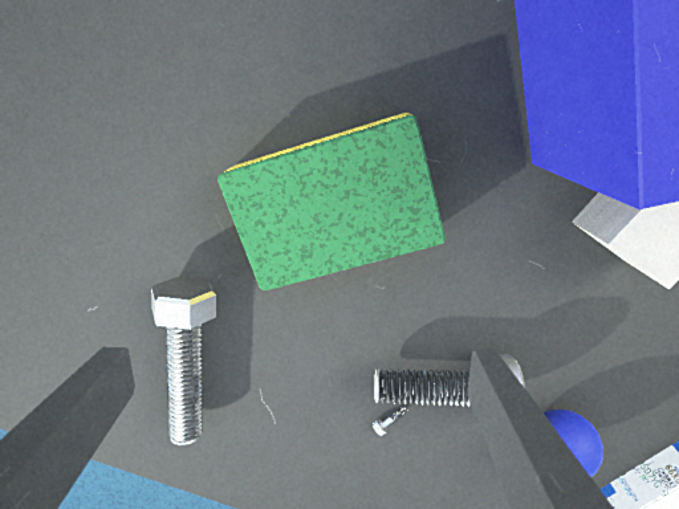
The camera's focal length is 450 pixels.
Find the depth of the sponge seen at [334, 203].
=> It's 21.7 centimeters away.
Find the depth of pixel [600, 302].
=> It's 25.7 centimeters away.
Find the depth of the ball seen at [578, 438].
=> It's 25.0 centimeters away.
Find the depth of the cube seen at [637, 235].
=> It's 20.4 centimeters away.
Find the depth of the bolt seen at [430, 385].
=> It's 25.4 centimeters away.
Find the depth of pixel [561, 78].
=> It's 17.7 centimeters away.
